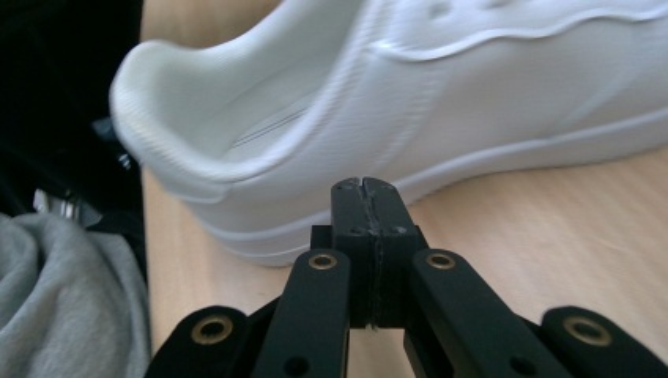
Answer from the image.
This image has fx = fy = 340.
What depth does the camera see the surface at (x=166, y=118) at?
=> 123 millimeters
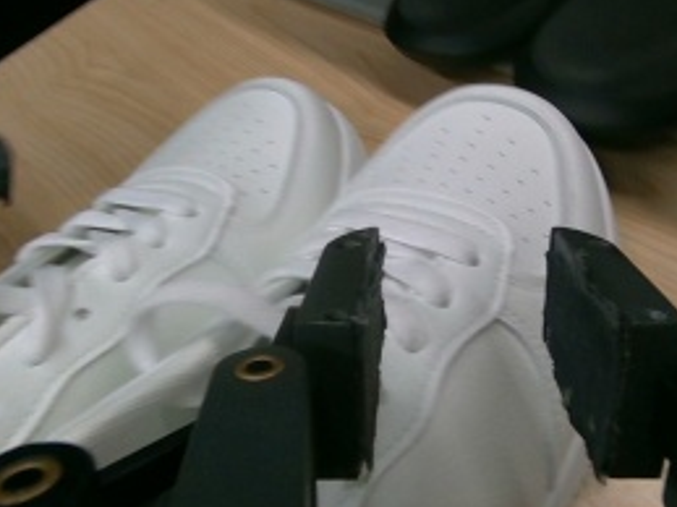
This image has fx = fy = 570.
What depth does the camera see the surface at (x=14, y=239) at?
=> 341 millimeters
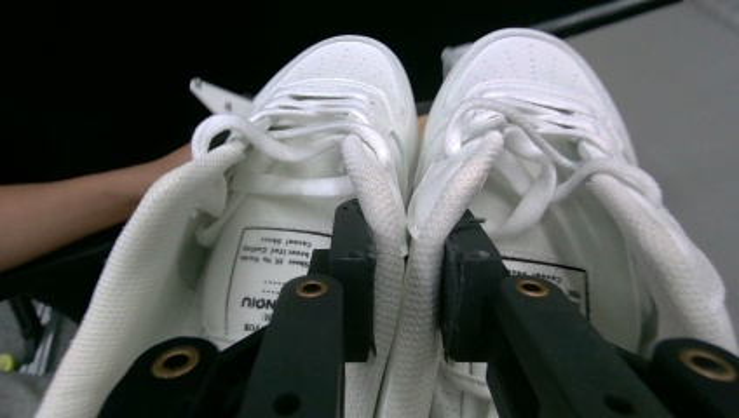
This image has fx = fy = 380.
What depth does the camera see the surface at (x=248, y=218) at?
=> 145 millimeters
